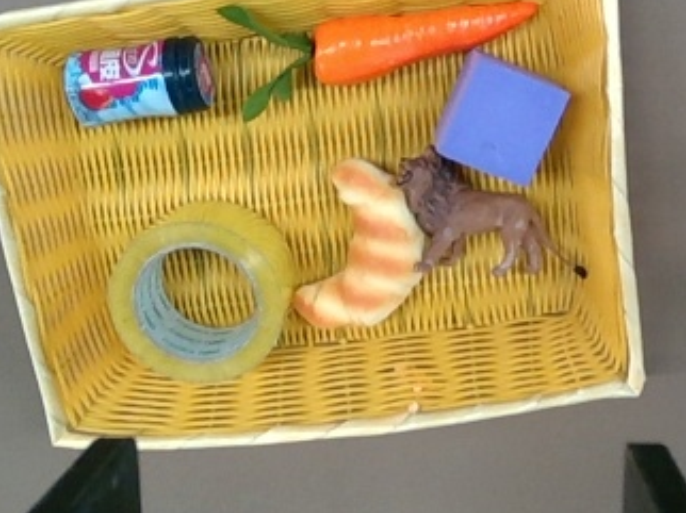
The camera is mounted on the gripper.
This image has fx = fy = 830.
(1) To close the gap between the tape and the purple block located at (503, 111) by moving only the tape, which way should the arm slide it in the image, right or left?
Solution: right
(2) If a scanner swept across the photo starting from its left edge, which would it reach first, the tape or the brown animal toy?
Solution: the tape
(3) If you kept only the pixel columns with index above width / 2, would the brown animal toy still be visible?
Solution: yes
(4) Starting from the middle of the photo, should the arm slide right or left to touch the yellow basket located at (478, 345)?
Solution: right
